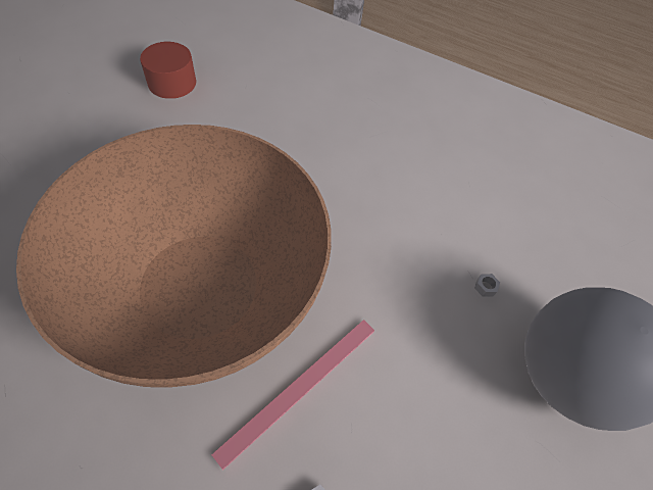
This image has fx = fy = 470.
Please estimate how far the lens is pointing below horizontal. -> ~58 deg
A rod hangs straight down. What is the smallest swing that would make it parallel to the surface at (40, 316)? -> ~9 deg
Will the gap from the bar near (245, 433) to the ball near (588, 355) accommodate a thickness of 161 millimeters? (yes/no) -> no
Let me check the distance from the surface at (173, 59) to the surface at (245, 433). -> ~277 millimeters
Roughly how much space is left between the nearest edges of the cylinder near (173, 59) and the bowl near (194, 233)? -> ~99 millimeters
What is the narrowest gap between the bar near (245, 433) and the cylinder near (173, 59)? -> ~232 millimeters
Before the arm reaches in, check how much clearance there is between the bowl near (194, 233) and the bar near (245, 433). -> ~31 millimeters
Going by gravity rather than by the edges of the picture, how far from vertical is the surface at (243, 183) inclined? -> ~35 deg
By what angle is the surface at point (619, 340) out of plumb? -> ~68 deg
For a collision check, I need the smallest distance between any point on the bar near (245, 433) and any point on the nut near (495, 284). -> ~74 millimeters
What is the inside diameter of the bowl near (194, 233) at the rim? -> ~148 millimeters
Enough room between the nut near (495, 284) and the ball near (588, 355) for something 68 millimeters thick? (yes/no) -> no
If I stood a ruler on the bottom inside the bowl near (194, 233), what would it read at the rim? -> ~58 millimeters
